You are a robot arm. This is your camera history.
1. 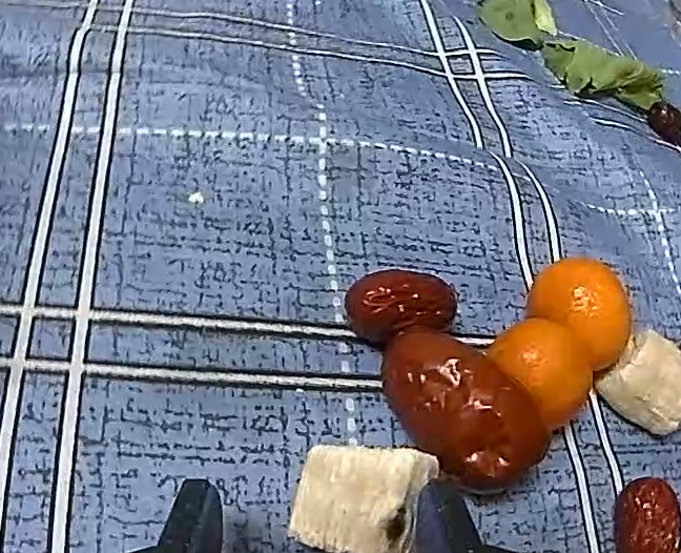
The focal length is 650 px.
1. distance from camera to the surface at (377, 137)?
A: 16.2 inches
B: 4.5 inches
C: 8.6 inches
C
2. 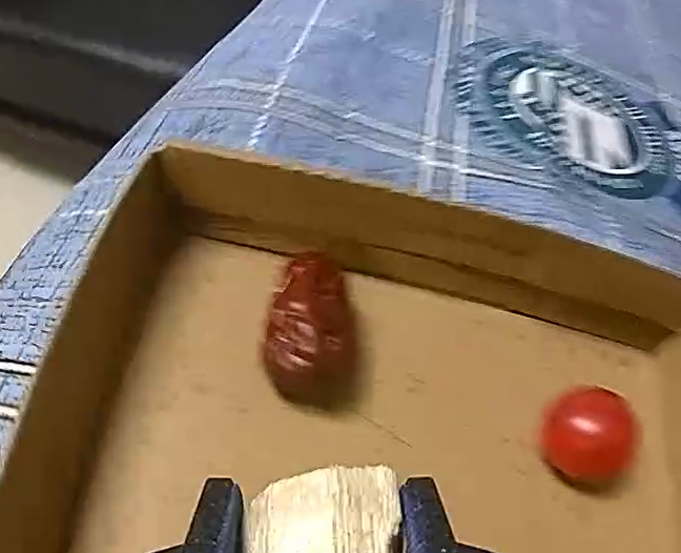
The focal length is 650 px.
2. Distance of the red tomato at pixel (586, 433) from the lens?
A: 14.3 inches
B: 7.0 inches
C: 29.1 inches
B
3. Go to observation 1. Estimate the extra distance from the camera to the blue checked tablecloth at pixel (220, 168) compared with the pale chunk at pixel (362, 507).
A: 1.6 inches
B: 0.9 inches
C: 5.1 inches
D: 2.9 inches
D
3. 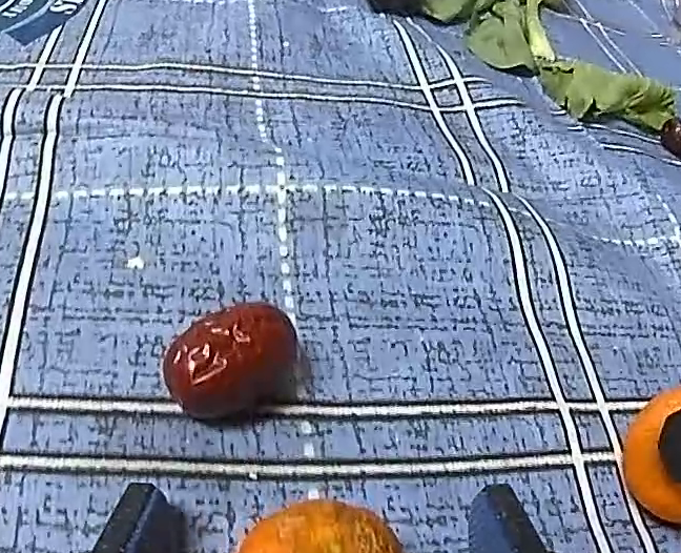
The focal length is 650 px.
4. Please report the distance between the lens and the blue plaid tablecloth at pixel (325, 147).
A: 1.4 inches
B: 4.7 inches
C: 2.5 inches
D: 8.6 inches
D
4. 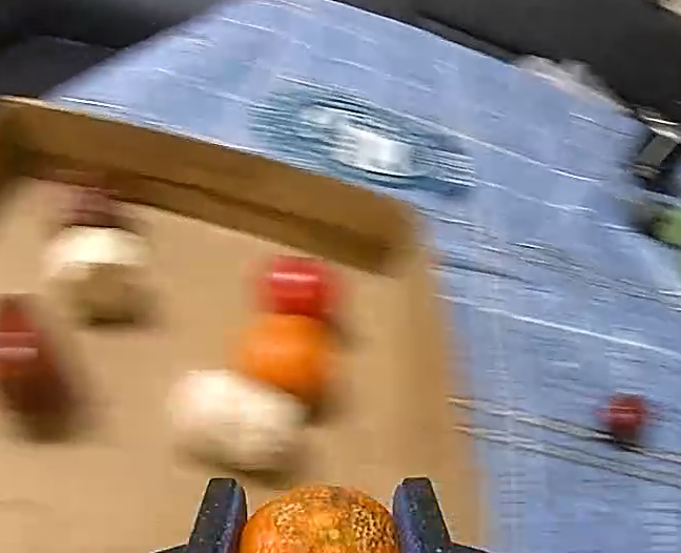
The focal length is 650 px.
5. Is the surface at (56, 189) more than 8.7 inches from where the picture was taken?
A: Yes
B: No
A
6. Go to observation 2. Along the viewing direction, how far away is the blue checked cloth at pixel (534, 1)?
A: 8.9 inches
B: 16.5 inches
B
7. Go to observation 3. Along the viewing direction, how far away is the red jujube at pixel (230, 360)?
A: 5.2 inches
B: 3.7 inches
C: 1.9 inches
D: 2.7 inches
A
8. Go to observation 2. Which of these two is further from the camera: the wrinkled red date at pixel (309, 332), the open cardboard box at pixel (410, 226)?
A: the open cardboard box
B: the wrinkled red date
A
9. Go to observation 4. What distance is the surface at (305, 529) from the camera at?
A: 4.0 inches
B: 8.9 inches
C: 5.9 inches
A
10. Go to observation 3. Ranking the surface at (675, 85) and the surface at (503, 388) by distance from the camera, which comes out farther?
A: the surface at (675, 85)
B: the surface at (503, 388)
A
